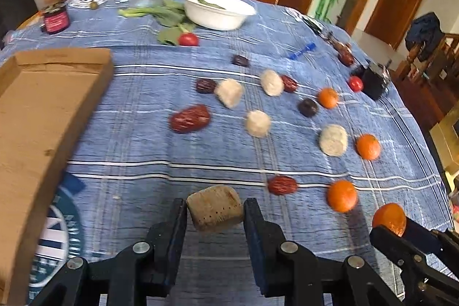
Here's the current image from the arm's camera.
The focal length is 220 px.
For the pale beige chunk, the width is 1.1 inches.
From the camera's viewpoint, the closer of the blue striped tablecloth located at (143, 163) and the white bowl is the blue striped tablecloth.
